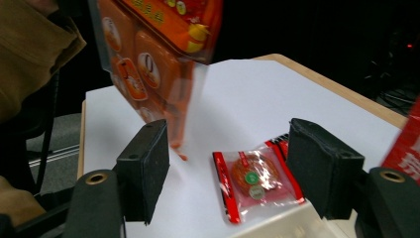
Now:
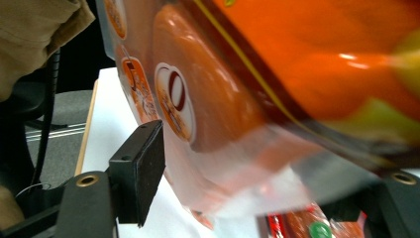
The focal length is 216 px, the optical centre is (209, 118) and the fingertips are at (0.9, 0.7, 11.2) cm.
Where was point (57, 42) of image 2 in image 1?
[59, 63]
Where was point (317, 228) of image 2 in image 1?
[249, 176]
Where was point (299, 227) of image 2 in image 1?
[239, 177]
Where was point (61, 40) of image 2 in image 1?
[62, 61]
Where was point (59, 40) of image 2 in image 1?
[61, 61]
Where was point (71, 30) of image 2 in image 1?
[70, 53]
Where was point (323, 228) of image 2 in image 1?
[253, 175]
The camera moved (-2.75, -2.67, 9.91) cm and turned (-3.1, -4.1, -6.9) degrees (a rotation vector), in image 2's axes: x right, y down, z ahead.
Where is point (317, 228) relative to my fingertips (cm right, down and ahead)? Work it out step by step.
Match in image 1: (249, 176)
Lens distortion: small
Corrected for the turn = (249, 176) rotated by (3.1, 4.1, 6.9) degrees = (258, 170)
Shift in x = 258 - 317 = -59 px
Pixels from centre = 258 - 209 = 49 px
Depth = (focal length * move right - pixels from centre * move ahead) / shift = (216 * (-2.75) - 49 * 9.91) / (-59) = (-594 - 485.59) / (-59) = -1079.59 / (-59) = 18.3 cm
Right of the camera = (x - centre x) * depth / focal length = (317 - 209) * 18.3 / 216 = 9.2 cm
Down from the camera = (y - centre y) * depth / focal length = (228 - 118) * 18.3 / 216 = 9.3 cm
From the fingertips = (right, down, depth) - fingertips = (9.2, 9.3, 18.3) - (0.9, 0.7, 11.2) = (8.3, 8.6, 7.1) cm
Between the fingers? no
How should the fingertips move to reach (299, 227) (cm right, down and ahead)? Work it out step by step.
Match in image 1: (239, 177)
Lens distortion: small
Corrected for the turn = (239, 177) rotated by (3.1, 4.1, 6.9) degrees = (248, 169)
Shift in y = 169 - 227 = -58 px
Pixels from centre = 169 - 118 = 51 px
Depth = (focal length * move down - pixels from centre * move ahead) / shift = (216 * (-2.67) - 51 * 9.91) / (-58) = (-576.72 - 505.41) / (-58) = -1082.13 / (-58) = 18.7 cm
Right of the camera = (x - centre x) * depth / focal length = (299 - 209) * 18.7 / 216 = 7.8 cm
Down from the camera = (y - centre y) * depth / focal length = (227 - 118) * 18.7 / 216 = 9.4 cm
From the fingertips = (right, down, depth) - fingertips = (7.8, 9.4, 18.7) - (0.9, 0.7, 11.2) = (6.9, 8.7, 7.5) cm
Between the fingers? no
